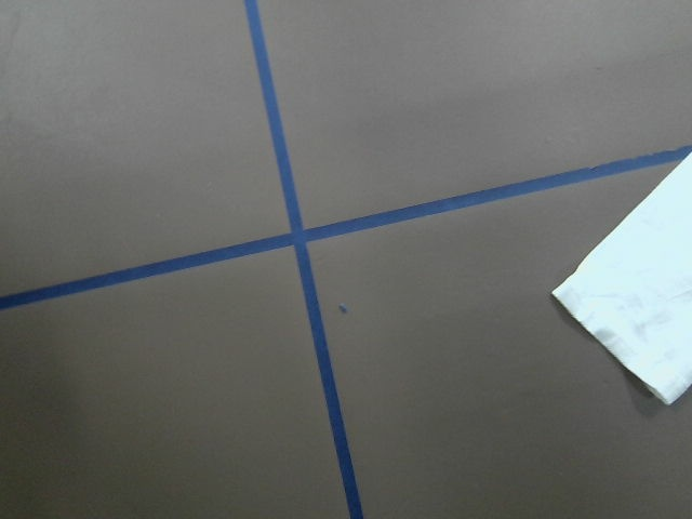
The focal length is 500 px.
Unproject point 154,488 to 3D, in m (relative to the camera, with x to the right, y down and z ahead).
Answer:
(-0.146, 0.171, 0.381)

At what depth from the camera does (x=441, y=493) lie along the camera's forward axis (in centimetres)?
37.7

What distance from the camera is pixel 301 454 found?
1.249ft

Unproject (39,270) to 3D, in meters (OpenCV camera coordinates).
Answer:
(-0.241, 0.007, 0.394)

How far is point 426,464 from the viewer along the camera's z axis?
378 millimetres

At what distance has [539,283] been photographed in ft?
1.263

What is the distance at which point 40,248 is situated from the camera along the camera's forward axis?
395mm

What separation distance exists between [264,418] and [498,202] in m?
0.245

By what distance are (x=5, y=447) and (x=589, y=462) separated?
0.445m

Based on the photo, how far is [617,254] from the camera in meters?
0.384

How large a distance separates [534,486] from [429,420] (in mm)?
91

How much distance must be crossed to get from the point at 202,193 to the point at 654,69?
367 mm

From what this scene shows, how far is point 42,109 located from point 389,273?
307mm

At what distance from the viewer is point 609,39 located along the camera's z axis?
395mm

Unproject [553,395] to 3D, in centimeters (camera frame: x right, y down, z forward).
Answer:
(15.6, 10.0, 37.9)

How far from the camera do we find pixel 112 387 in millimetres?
387

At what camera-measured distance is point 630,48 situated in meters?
0.394

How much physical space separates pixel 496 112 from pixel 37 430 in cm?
43.3
